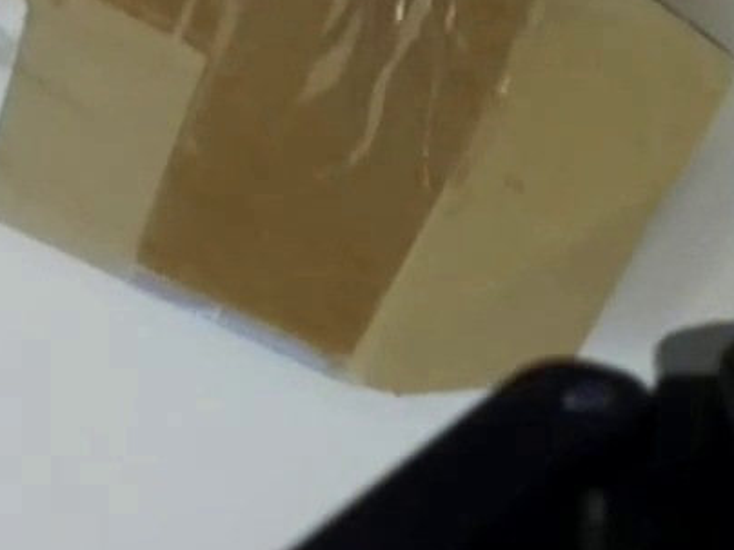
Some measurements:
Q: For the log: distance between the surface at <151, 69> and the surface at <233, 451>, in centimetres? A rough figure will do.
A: 14 centimetres
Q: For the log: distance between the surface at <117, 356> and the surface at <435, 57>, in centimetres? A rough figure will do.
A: 16 centimetres
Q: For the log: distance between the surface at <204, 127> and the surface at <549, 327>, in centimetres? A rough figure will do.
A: 8 centimetres
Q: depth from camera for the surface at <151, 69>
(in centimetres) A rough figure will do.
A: 26 centimetres
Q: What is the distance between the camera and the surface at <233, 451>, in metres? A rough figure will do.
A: 0.38 metres
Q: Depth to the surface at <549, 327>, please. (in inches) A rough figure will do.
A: 11 inches
